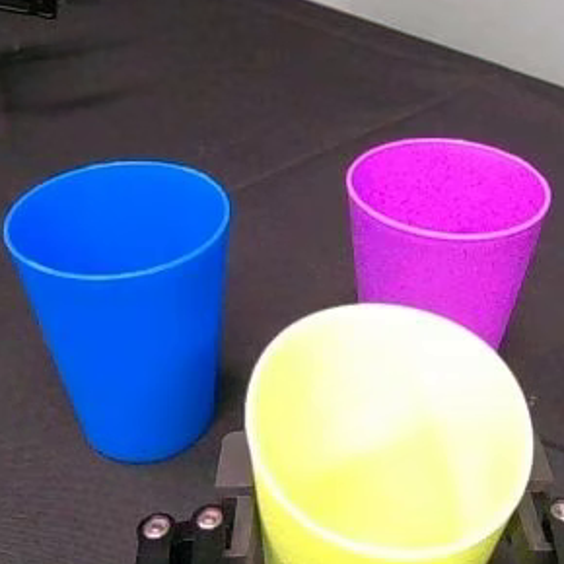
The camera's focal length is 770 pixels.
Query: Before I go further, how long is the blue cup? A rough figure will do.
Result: around 9 centimetres
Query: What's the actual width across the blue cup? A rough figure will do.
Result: around 5 centimetres
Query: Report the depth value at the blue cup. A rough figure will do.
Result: around 20 centimetres
